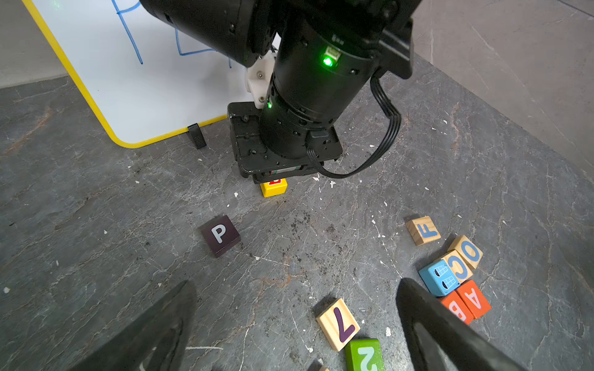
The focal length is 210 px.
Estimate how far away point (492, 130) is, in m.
0.449
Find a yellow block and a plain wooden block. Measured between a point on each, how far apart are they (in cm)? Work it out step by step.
Yellow block: at (273, 188), depth: about 25.3 cm
Plain wooden block: at (421, 227), depth: about 27.0 cm
Difference in the image plane: about 19.7 cm
Depth difference = 27.0 - 25.3 = 1.7 cm
Total distance = sqrt(difference in the image plane^2 + depth difference^2) = sqrt(19.7^2 + 1.7^2) = 19.8 cm
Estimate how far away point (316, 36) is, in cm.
9.7
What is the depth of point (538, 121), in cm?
49.4
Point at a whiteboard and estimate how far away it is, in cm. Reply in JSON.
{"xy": [159, 85], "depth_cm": 23.7}
